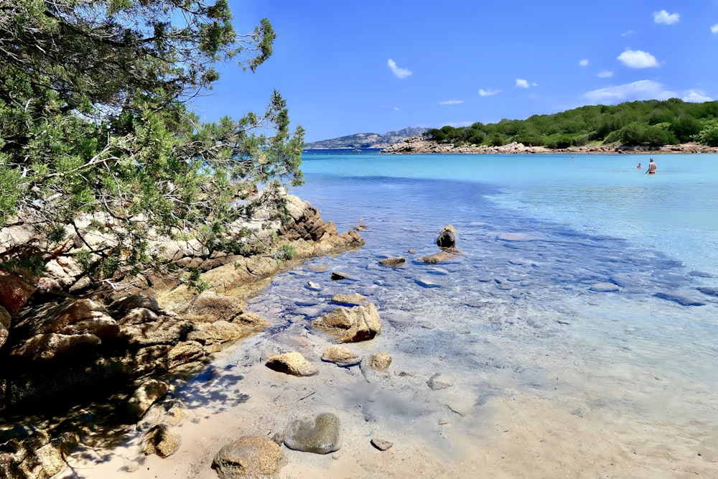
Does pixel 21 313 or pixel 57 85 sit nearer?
pixel 57 85

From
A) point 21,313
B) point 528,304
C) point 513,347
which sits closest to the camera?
point 21,313

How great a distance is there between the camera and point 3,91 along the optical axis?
15.2 ft

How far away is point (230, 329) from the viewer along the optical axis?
8133 mm

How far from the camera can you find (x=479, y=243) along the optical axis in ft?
53.3

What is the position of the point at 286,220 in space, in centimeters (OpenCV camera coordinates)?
(-121, -31, 703)

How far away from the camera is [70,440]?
4.73 metres

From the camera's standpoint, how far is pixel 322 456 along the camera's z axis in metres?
4.88

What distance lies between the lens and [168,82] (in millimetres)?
6164

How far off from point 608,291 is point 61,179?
11.1m

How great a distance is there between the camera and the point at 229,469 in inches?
179

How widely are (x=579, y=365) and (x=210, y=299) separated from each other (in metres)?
6.95

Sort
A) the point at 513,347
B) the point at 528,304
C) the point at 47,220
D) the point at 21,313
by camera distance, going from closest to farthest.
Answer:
the point at 47,220
the point at 21,313
the point at 513,347
the point at 528,304

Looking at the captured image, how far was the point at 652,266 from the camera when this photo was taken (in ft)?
40.6

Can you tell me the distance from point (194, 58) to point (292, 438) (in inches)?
214

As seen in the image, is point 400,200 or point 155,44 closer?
point 155,44

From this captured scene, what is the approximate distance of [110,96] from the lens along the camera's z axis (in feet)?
18.2

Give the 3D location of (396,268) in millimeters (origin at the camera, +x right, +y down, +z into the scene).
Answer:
(1157, 903, 13008)

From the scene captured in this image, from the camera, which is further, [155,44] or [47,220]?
[155,44]

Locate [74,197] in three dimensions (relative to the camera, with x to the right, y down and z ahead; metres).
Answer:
(-2.38, -0.35, 3.54)

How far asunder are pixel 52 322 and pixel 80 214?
2591 millimetres

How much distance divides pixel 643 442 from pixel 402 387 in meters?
3.05

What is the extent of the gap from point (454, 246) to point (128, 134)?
12827 mm
